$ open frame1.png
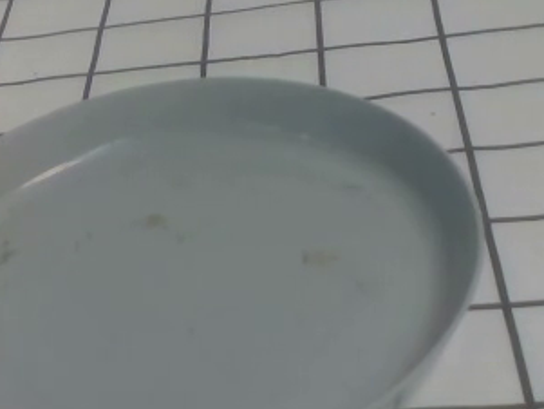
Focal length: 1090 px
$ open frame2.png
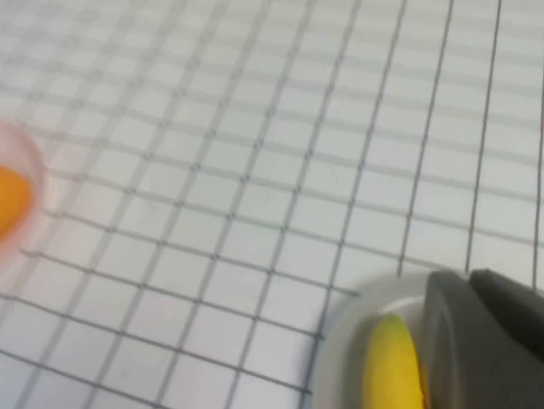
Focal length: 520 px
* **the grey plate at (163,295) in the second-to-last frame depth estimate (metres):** 0.351
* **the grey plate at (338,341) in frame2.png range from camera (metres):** 0.371
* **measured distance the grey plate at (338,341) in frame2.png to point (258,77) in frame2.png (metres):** 0.310
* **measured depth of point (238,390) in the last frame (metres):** 0.373
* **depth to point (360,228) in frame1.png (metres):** 0.368
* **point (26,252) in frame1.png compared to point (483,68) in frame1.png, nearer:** point (26,252) in frame1.png
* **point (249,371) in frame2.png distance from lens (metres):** 0.380
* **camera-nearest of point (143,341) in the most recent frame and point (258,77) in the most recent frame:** point (143,341) in the most recent frame
